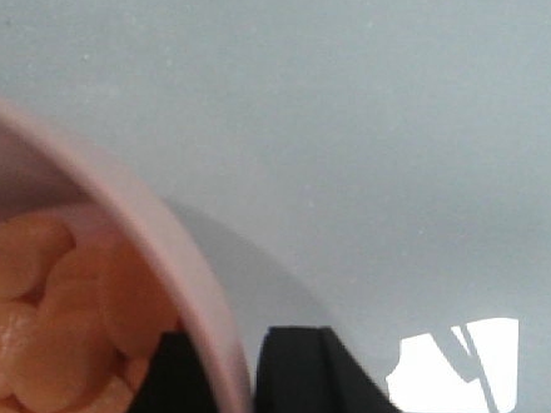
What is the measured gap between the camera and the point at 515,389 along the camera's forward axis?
16.6 centimetres

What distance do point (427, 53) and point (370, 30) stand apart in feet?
0.050

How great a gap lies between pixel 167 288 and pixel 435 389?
3.13 inches

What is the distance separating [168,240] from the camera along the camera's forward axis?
0.497ft

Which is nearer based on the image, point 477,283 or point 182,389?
point 182,389

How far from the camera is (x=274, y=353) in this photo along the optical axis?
0.105 meters

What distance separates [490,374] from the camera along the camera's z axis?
0.166m

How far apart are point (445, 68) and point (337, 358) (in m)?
0.087

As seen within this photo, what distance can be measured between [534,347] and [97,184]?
119 mm

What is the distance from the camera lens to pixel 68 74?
161mm

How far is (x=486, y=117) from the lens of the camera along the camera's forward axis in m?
0.157

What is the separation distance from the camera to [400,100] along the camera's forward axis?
158 mm

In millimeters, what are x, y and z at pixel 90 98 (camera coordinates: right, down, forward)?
(-49, -29, 162)

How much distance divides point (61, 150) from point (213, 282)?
0.049 meters

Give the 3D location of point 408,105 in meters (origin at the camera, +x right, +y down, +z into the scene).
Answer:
(0.033, -0.025, 0.158)

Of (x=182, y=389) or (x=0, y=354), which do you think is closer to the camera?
(x=182, y=389)

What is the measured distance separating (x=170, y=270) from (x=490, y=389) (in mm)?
90

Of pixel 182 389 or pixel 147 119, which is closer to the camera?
pixel 182 389

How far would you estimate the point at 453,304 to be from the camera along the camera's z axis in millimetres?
164

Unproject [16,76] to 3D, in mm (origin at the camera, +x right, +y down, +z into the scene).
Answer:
(-69, -35, 162)

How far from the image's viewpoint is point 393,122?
0.159 meters
